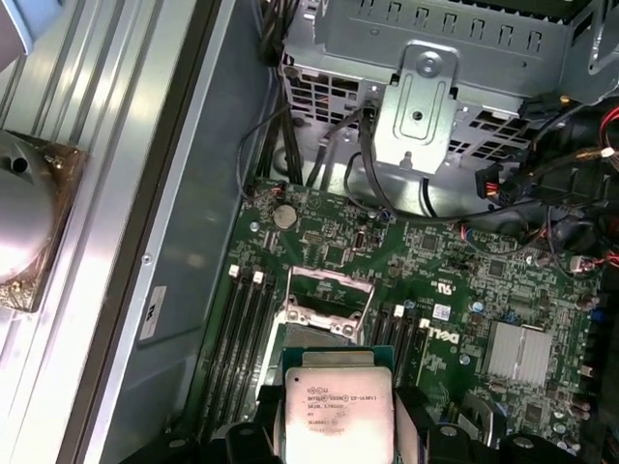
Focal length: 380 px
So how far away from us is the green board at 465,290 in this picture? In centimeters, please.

Approximately 31.5 cm.

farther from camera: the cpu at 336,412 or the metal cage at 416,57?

The metal cage.

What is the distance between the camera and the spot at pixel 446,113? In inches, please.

Approximately 9.8 in.

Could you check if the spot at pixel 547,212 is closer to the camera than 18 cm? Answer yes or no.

No.

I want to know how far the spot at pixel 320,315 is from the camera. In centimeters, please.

Approximately 30.9 cm.

